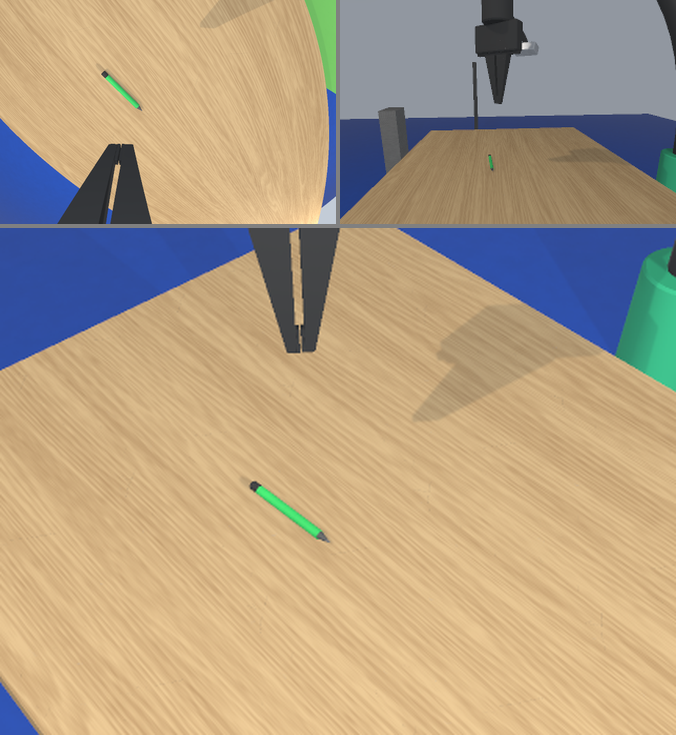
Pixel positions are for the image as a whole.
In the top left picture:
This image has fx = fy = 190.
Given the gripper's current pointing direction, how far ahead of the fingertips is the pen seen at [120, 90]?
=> It's 14.8 centimetres.
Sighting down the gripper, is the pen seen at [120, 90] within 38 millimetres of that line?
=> yes
